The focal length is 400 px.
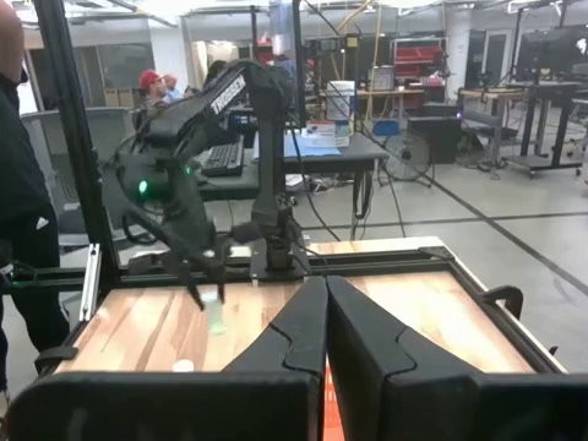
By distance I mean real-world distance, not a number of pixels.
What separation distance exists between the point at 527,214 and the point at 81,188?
365.2cm

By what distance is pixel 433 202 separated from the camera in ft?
12.520

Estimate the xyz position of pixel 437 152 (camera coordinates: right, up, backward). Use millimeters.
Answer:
(1644, 777, -4584)

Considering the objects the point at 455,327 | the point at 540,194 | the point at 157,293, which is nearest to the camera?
the point at 455,327

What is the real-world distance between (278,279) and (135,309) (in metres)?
0.287

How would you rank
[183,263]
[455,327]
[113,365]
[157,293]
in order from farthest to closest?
[157,293] > [455,327] > [113,365] > [183,263]

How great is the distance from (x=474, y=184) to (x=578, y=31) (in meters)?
1.773

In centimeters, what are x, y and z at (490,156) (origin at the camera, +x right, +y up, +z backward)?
(233.9, 76.5, -477.0)

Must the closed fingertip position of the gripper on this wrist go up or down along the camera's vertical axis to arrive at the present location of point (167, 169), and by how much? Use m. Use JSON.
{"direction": "up", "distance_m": 0.084}

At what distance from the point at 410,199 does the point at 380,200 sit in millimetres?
326

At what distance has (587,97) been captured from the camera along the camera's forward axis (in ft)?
14.112

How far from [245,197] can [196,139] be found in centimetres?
77.3

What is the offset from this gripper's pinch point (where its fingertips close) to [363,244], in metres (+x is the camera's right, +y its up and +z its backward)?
(0.161, -0.039, -0.873)

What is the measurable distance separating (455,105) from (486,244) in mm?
2067

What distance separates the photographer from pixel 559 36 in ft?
13.094

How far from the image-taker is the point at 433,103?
437.6 centimetres

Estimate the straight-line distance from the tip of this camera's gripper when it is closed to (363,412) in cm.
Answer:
4.1

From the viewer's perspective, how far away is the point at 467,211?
358.5 cm

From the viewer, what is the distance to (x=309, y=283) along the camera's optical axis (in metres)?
0.101

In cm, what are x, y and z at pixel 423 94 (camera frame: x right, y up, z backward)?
(140.7, 136.8, -436.7)

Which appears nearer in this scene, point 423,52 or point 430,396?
point 430,396

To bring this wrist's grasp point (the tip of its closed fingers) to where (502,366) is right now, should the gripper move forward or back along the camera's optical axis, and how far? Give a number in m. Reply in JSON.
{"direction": "forward", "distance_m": 0.480}

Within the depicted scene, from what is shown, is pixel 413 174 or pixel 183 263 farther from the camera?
pixel 413 174

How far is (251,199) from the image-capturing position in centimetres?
131.1

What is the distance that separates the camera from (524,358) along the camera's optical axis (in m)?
0.603

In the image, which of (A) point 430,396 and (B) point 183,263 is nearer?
(A) point 430,396

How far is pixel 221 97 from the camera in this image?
1.943 feet
